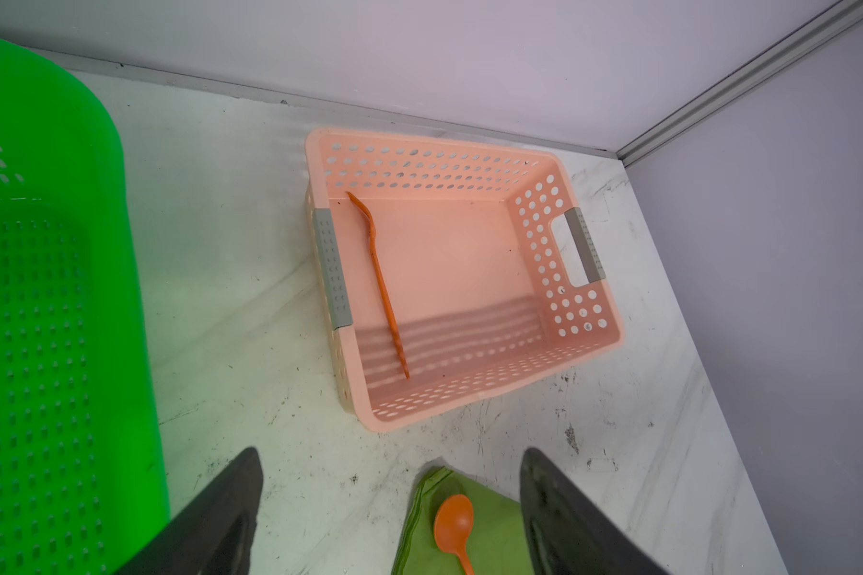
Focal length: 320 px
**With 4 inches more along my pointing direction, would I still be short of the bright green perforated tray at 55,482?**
No.

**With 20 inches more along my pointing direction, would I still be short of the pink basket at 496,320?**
No.

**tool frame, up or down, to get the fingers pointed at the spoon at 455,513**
Down.

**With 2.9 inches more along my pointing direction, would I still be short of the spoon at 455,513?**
Yes.

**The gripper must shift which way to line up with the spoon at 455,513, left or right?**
Right.

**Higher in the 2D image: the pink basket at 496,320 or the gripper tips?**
The pink basket at 496,320.

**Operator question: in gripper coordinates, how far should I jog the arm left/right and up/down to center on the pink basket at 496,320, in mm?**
121 millimetres right, 112 millimetres down.

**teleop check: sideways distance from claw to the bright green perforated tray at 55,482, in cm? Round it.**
20 centimetres left.

